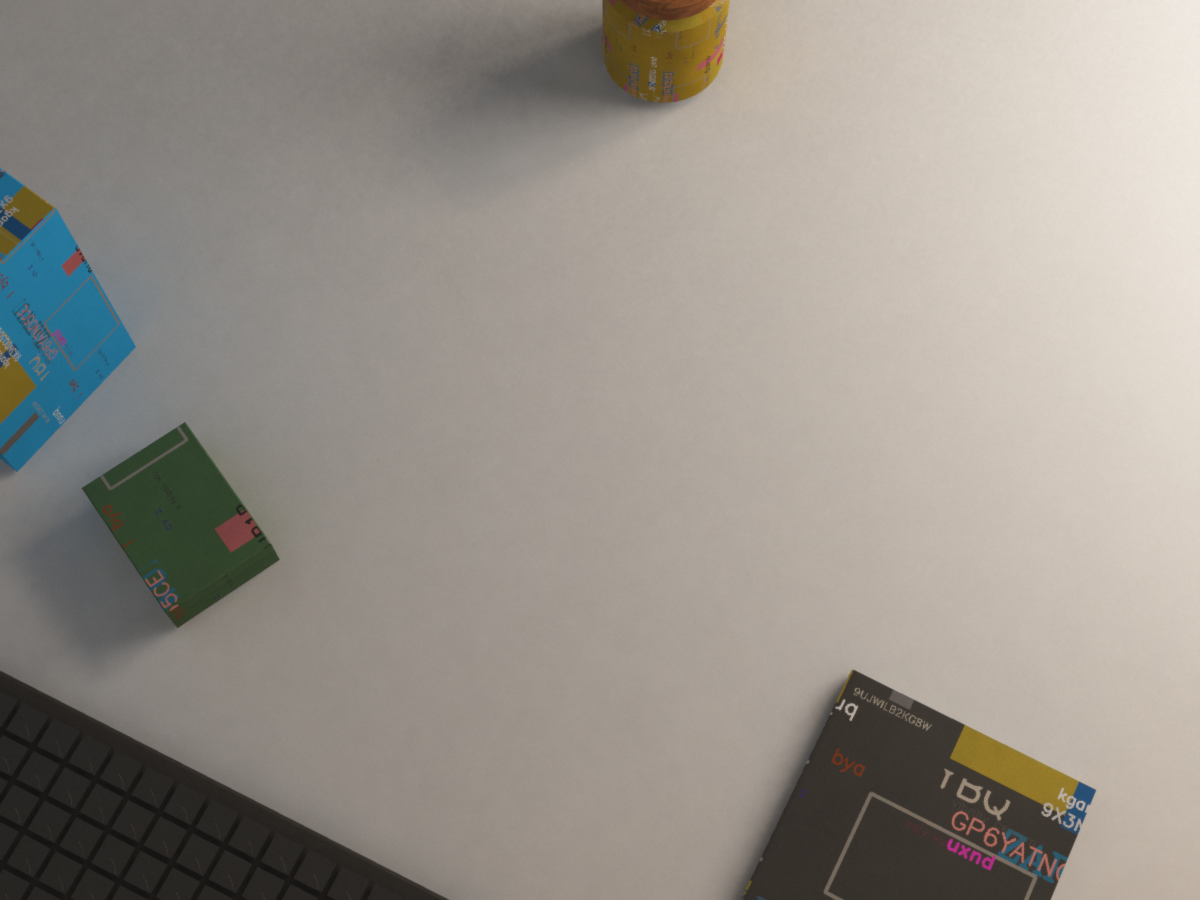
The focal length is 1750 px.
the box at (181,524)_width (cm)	6.5
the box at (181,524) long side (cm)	9.2
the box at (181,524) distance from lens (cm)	93.1
